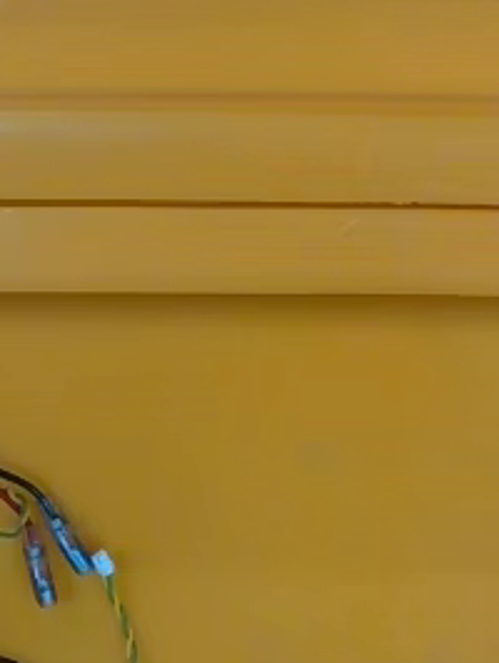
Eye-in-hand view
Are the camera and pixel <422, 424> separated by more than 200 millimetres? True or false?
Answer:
True.
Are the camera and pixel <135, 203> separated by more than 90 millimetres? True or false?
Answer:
True.
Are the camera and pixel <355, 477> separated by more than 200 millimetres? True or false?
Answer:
True.
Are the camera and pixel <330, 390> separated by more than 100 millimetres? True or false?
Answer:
True.
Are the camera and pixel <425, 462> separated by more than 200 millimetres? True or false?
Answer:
True.
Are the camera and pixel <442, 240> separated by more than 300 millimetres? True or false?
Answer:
False.
